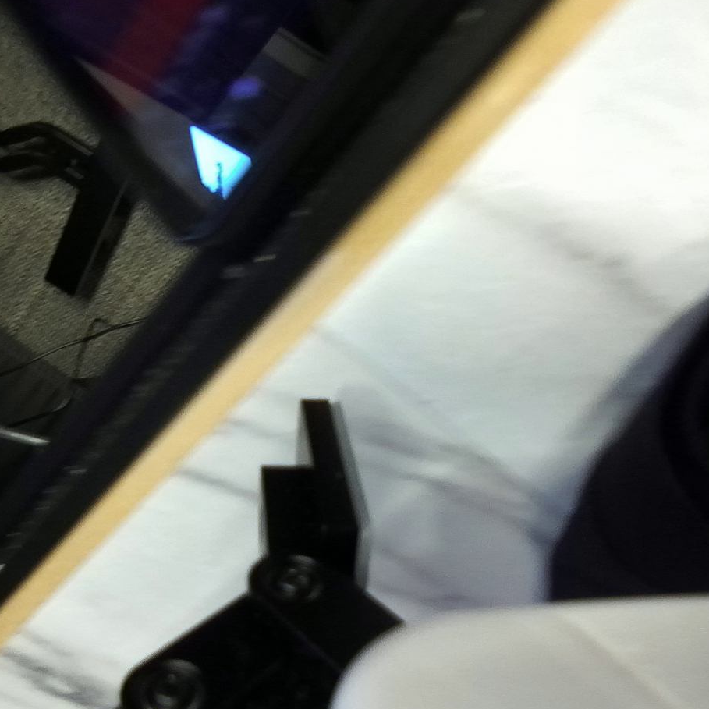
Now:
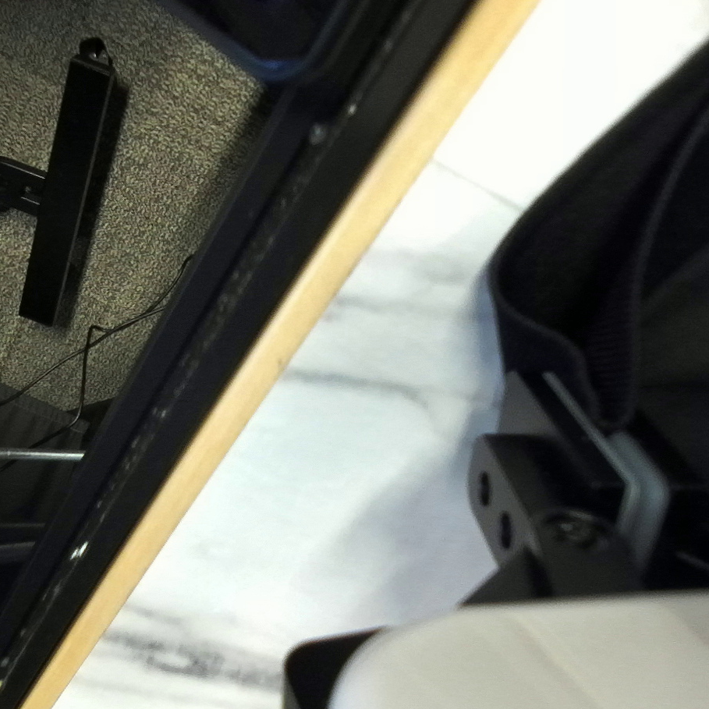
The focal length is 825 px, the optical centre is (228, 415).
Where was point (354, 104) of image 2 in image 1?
[267, 254]
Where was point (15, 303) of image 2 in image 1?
[43, 266]
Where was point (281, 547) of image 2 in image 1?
[165, 610]
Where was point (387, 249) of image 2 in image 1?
[278, 388]
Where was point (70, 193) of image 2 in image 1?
[114, 172]
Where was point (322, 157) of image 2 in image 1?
[241, 290]
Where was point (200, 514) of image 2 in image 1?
[96, 567]
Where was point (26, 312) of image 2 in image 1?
[51, 278]
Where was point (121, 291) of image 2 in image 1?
[147, 275]
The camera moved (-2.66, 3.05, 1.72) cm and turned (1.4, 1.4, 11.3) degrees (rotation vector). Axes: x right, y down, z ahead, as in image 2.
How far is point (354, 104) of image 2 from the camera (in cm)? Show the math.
Same point in image 1: (267, 254)
Lens distortion: small
With the camera's turn undone = (267, 254) rotated by (-1.4, -1.4, -11.3) degrees = (217, 272)
Disparity in y = 272 − 104 = 168 px
Pixels from centre = 272 − 415 = -143 px
Depth = (focal length × move down − pixels from centre × move ahead) ÷ disparity = (825 × 3.05 − (-143) × 1.72) ÷ 168 = (2516.25 − (-245.96)) ÷ 168 = 2762.21 ÷ 168 = 16.4 cm
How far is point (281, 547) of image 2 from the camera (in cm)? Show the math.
Same point in image 1: (165, 610)
Lens distortion: small
With the camera's turn undone = (165, 610) rotated by (-1.4, -1.4, -11.3) degrees = (186, 642)
Disparity in x = 186 − 281 = -95 px
Pixels from centre = 186 − 228 = -42 px
Depth = (focal length × move right − pixels from centre × move ahead) ÷ disparity = (825 × (-2.66) − (-42) × 1.72) ÷ (-95) = (-2194.5 − (-72.24)) ÷ (-95) = -2122.26 ÷ (-95) = 22.3 cm
